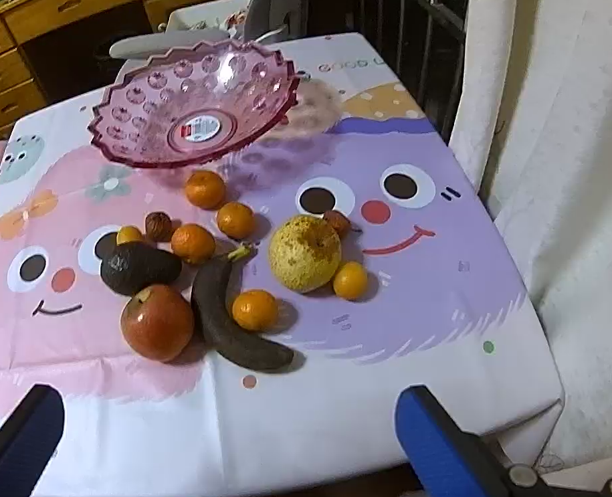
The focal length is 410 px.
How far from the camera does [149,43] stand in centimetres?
66.1

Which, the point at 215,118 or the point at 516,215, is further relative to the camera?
the point at 215,118

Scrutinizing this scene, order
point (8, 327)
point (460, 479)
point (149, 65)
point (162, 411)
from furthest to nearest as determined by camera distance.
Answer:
1. point (149, 65)
2. point (8, 327)
3. point (162, 411)
4. point (460, 479)

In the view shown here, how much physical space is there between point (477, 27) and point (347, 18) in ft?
2.92

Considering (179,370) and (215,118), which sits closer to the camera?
(179,370)

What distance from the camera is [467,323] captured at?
0.38m

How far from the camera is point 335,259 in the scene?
14.78 inches

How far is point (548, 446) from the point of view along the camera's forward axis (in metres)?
0.34

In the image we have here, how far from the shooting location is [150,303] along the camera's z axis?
0.34 meters

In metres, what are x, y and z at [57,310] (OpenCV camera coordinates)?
(-0.275, 0.068, 0.394)

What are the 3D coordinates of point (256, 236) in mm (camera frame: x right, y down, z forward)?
(-53, -13, 437)

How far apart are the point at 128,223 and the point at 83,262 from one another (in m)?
0.07

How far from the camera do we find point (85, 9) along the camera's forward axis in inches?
42.17

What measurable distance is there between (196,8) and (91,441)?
1.14m

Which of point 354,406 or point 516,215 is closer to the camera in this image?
point 354,406

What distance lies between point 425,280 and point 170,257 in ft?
0.84

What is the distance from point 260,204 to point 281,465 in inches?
10.96

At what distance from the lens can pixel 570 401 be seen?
32.3 cm

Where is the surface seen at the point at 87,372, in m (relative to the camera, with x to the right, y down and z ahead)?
(-0.215, 0.125, 0.355)

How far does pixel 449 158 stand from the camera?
1.628ft

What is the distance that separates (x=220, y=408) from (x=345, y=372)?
116 millimetres

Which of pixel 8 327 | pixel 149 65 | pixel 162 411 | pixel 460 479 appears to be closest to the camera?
pixel 460 479

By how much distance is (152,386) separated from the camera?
349 mm
